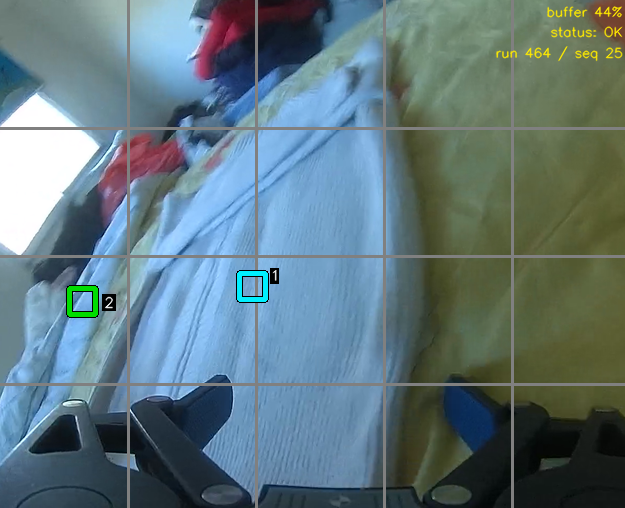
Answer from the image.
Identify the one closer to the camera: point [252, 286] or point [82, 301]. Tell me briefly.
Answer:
I'd say point [252, 286].
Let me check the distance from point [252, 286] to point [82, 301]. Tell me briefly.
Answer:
roughly 68.8 cm
